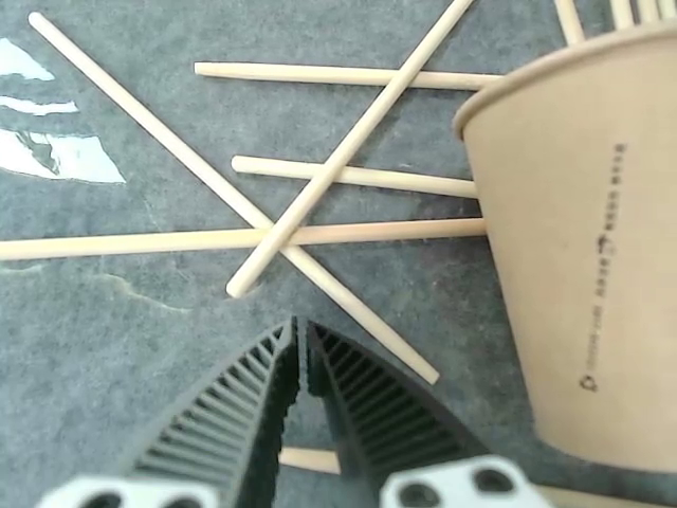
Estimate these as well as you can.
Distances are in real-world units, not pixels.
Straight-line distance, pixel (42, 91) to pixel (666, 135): 19 cm.
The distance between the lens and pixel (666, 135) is 8 cm.
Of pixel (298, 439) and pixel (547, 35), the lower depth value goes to pixel (298, 439).
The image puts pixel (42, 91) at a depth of 18 cm.
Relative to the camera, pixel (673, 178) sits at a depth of 8 cm.
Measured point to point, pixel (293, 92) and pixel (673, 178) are 13 cm apart.
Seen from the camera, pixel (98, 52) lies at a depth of 18 cm.
